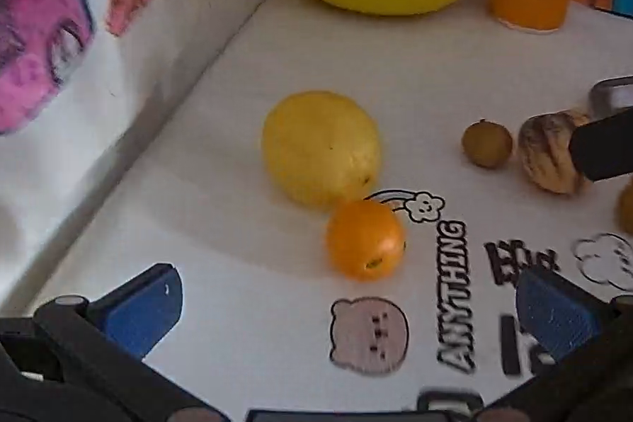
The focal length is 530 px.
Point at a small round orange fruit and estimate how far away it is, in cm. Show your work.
Pixel: (367, 241)
Edge pixels: (365, 199), (365, 282)
Apparent span = 282 - 199 = 83 px
True span ≈ 3.4 cm
Distance = focal length * true span / apparent span = 530 * 3.4 / 83 = 21.7 cm
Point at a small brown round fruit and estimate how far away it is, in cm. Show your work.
Pixel: (487, 144)
Edge pixels: (479, 168), (495, 122)
Apparent span = sqrt((495 - 479)^2 + (168 - 122)^2) = 49 px
True span ≈ 2.7 cm
Distance = focal length * true span / apparent span = 530 * 2.7 / 49 = 29.2 cm
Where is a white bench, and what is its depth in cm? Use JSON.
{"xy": [416, 69], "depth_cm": 37.9}
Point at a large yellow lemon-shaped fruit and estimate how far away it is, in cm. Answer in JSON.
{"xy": [321, 149], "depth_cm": 22.6}
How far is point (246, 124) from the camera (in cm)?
30.4
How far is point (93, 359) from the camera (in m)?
0.072
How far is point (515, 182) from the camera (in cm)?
28.3
